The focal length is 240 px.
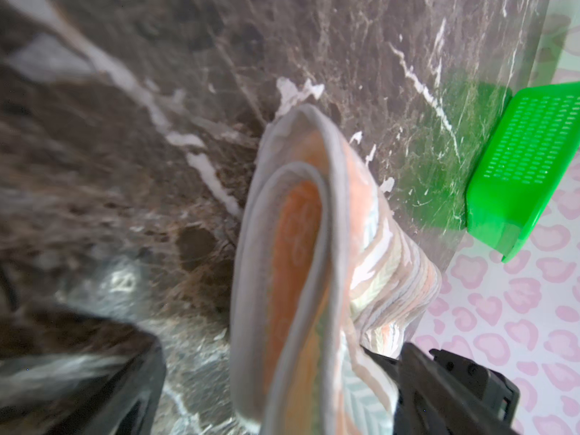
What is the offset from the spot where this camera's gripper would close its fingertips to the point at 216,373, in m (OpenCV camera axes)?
(-0.033, 0.026, 0.032)

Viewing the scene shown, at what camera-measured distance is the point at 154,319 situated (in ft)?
0.29

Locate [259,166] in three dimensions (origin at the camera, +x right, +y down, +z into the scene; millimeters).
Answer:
(-12, -18, 92)

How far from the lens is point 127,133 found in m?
0.06

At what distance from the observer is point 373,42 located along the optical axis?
0.12 meters

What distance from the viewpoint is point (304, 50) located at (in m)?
0.09

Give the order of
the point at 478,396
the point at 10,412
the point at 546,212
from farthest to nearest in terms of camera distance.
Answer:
the point at 546,212, the point at 478,396, the point at 10,412

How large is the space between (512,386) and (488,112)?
0.34 meters

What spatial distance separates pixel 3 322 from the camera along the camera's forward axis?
0.188 feet

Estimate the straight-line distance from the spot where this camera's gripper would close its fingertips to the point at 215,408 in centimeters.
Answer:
7.5

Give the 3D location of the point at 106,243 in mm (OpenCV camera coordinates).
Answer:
(-53, 7, 68)

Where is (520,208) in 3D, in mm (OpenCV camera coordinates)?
(341, -13, 379)

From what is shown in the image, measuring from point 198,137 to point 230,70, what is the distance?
0.02 metres

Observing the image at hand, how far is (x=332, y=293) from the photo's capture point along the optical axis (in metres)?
0.07

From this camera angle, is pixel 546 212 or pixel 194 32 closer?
pixel 194 32

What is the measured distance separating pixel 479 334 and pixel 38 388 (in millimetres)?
876

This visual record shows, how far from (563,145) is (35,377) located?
1.829 feet

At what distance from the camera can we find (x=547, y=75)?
53.0 cm

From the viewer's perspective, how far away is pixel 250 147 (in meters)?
0.09

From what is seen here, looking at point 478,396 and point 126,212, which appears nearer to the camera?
point 126,212

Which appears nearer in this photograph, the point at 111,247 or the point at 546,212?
the point at 111,247

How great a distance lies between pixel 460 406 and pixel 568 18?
65.8 centimetres

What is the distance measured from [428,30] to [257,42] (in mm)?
136

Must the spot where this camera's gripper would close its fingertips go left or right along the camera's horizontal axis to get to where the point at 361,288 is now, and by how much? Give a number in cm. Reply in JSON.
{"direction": "right", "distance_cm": 5.0}

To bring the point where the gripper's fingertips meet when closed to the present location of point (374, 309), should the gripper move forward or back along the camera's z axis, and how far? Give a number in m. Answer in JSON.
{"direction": "forward", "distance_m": 0.102}

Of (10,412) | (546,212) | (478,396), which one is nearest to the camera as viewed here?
(10,412)

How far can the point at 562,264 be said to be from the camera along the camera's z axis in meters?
0.62
